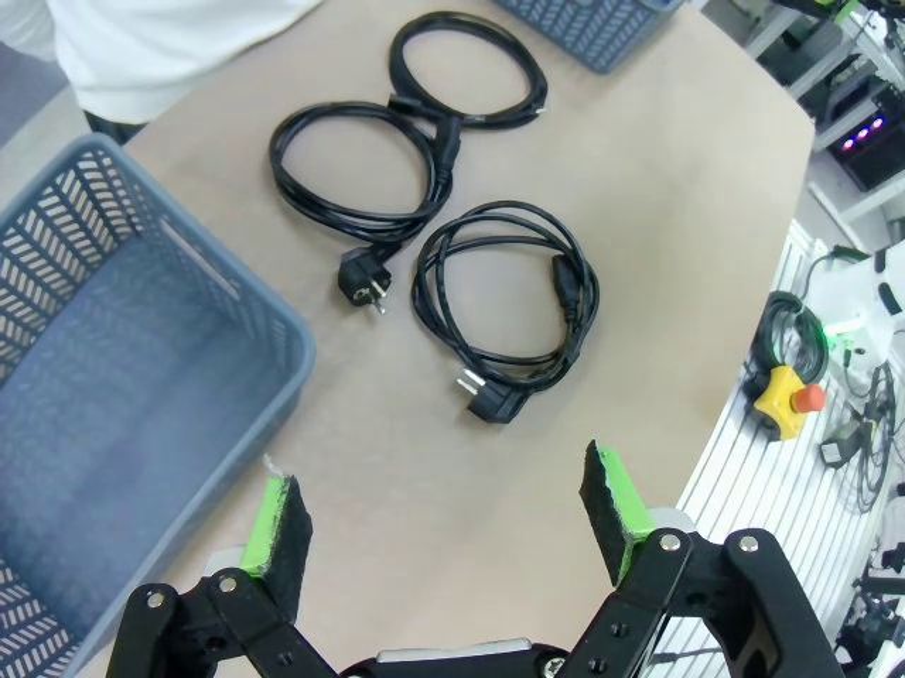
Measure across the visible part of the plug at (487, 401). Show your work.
Actual size ≈ 2.9 cm
Opposite edges: (481, 418), (495, 381)
Size in the image = √((495 - 481)² + (418 - 381)²) = 40 px
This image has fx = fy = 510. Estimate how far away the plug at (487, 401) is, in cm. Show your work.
Depth = focal length · actual size / size in the image = 510 · 2.9 / 40 = 37.0 cm
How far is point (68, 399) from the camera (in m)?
0.316
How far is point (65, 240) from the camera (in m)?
0.285
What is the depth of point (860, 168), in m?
1.761
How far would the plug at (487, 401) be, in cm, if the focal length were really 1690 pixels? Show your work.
Depth = focal length · actual size / size in the image = 1690 · 2.9 / 40 = 122.5 cm
